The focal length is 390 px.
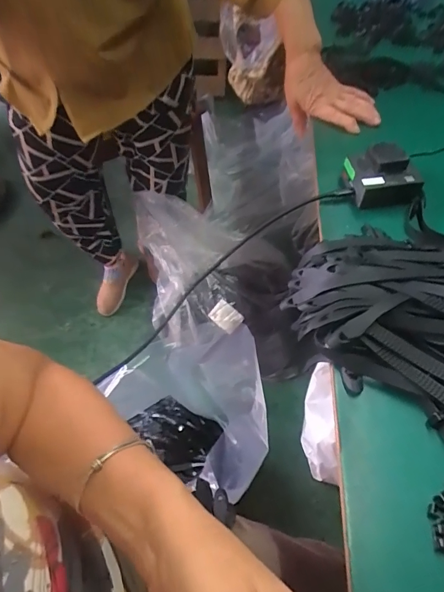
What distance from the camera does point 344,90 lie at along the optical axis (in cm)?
60.9

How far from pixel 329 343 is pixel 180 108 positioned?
0.737 metres

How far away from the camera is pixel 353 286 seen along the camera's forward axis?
1.279ft

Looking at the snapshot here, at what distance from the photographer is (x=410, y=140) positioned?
521 millimetres

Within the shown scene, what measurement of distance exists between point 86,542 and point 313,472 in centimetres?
77.5

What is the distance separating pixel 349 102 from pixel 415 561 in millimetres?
578

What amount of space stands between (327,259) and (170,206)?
730mm

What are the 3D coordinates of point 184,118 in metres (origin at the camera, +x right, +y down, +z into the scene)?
(-0.091, -0.428, 0.946)

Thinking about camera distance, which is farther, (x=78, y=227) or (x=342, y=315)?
(x=78, y=227)

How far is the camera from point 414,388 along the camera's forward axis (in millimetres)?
340

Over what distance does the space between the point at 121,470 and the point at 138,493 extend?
0.023 meters

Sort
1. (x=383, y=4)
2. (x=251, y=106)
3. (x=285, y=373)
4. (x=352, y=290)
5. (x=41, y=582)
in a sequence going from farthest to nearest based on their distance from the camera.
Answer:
(x=251, y=106)
(x=285, y=373)
(x=383, y=4)
(x=352, y=290)
(x=41, y=582)

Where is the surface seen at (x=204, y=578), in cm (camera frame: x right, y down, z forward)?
(-0.8, 13.1, 18.3)

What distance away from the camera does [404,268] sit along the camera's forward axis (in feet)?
1.314

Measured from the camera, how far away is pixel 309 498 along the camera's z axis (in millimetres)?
979

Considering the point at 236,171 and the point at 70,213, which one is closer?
the point at 70,213

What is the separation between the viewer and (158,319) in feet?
3.702

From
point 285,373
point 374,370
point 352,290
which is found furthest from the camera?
point 285,373

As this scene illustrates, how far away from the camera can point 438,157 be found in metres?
0.493

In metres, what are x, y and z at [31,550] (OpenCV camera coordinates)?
(-0.125, 0.167, 0.258)

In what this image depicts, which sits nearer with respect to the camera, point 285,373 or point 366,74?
point 366,74

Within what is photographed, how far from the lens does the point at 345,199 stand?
1.651 ft

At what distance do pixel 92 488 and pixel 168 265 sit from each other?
0.918m
